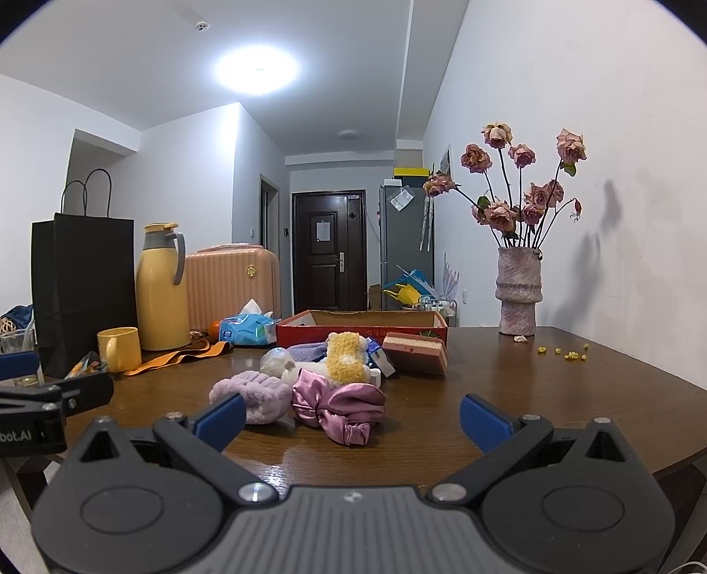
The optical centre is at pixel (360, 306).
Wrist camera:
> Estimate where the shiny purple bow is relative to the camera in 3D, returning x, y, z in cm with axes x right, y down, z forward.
(-1.0, 9.5, 32.8)
